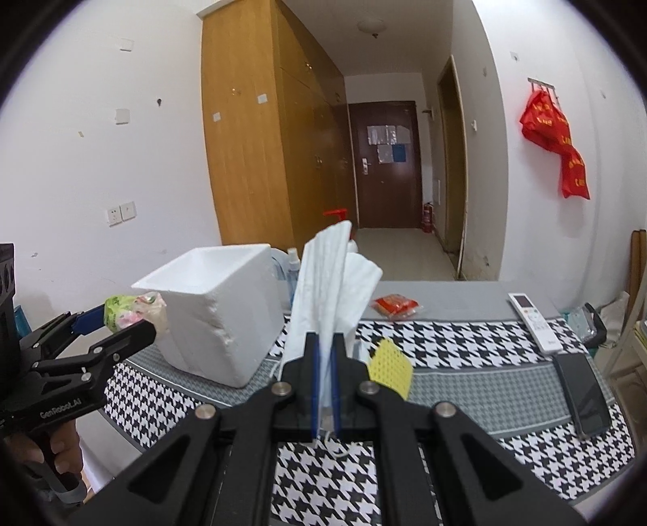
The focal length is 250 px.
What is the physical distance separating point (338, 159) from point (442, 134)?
50.45 inches

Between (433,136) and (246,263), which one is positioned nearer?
(246,263)

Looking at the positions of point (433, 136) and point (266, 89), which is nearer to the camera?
point (266, 89)

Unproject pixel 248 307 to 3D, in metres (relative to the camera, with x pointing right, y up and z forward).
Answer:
(-0.106, -0.045, 0.336)

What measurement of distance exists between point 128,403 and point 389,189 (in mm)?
3896

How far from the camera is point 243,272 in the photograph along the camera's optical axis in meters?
0.321

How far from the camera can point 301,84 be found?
1496 millimetres

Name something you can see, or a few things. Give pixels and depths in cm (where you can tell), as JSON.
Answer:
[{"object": "black-and-white houndstooth cover", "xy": [464, 336], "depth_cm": 36.3}, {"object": "phone", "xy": [582, 397]}, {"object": "red packet", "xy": [396, 304], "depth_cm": 43.8}, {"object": "yellow cloth", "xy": [390, 367], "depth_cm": 27.8}, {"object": "remote", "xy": [535, 321]}, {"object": "folded white face mask", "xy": [329, 287], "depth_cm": 12.3}]

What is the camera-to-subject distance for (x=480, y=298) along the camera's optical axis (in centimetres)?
45.2

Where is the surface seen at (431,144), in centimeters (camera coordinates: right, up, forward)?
(156.6, 190.9, 300.6)

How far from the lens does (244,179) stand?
1468 mm

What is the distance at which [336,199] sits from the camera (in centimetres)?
261.1

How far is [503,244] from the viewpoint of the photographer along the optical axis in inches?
43.55

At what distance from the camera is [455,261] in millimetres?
2380

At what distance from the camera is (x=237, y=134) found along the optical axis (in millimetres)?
1339

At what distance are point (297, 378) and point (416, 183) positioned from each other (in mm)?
3916

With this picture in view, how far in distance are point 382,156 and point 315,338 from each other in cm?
387.7

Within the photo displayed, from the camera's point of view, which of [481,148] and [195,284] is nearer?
[195,284]
